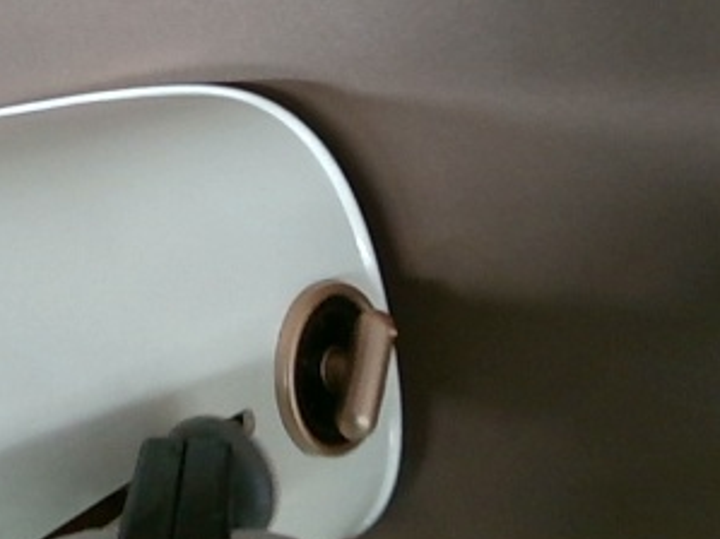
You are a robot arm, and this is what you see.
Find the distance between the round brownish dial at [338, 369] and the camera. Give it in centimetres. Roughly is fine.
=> 22 centimetres
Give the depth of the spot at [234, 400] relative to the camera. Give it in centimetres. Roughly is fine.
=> 19 centimetres
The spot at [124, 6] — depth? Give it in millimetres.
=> 276 millimetres
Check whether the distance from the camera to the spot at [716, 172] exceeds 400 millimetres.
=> no
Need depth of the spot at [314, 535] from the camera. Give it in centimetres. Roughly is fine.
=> 23 centimetres
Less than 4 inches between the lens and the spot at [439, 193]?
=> no
